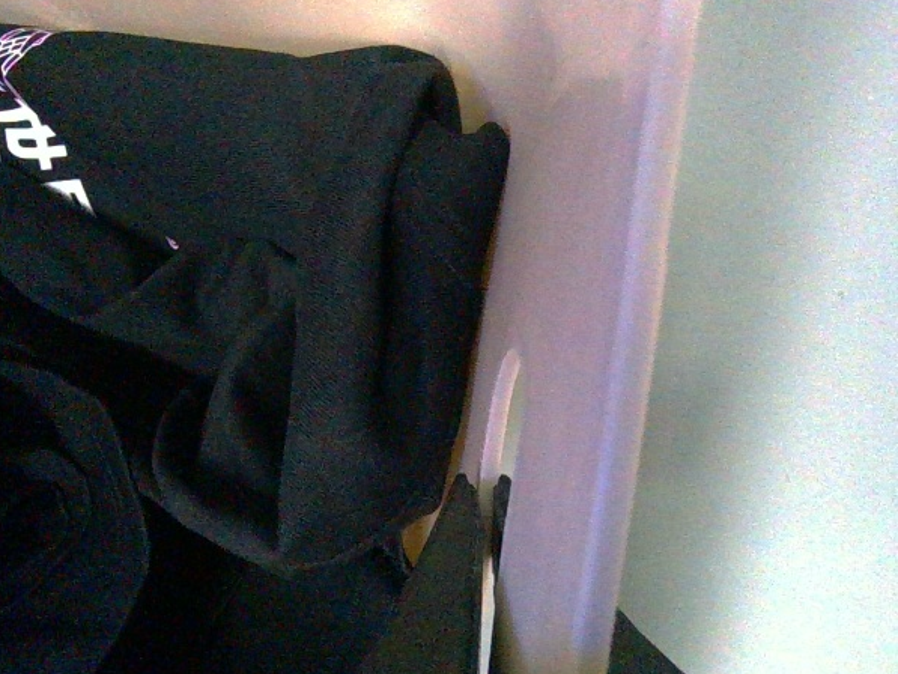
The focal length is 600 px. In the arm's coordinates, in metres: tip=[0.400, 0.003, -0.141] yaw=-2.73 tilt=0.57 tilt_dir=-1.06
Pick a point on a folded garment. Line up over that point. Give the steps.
Folded garment: pixel (163, 291)
Where the gripper would land: (462, 473)
Offset right in the picture ≈ -0.106 m
Offset up in the picture ≈ 0.050 m
Picture right, in the arm's axes = (cos(yaw), sin(yaw)) = (cos(-2.73), sin(-2.73)) = (-0.916, -0.400)
Picture up, in the arm's axes = (-sin(yaw), cos(yaw)) = (0.400, -0.916)
Move = offset right · picture right + offset up · picture up = -0.106 · (-0.916, -0.400) + 0.050 · (0.400, -0.916) = (0.117, -0.003) m
Goal = tip + move = (0.400, 0.003) + (0.117, -0.003) = (0.517, 0.000) m
Length of the move = √(0.117² + (-0.003)²) = 0.117 m
Lined up before the move (within 0.02 m)? 0.117 ≥ 0.02, so no
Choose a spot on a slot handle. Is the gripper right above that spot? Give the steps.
Slot handle: pixel (500, 412)
Where the gripper would land: (462, 473)
Offset right in the picture ≈ 0.005 m
Offset up in the picture ≈ 0.014 m
Picture right, in the arm's axes = (cos(yaw), sin(yaw)) = (cos(-2.73), sin(-2.73)) = (-0.916, -0.400)
Picture up, in the arm's axes = (-sin(yaw), cos(yaw)) = (0.400, -0.916)
Move = offset right · picture right + offset up · picture up = 0.005 · (-0.916, -0.400) + 0.014 · (0.400, -0.916) = (0.001, -0.015) m
Goal = tip + move = (0.400, 0.003) + (0.001, -0.015) = (0.401, -0.012) m
Length of the move = √(0.001² + (-0.015)²) = 0.015 m
Lined up (within 0.02 m)? 0.015 < 0.02, so yes
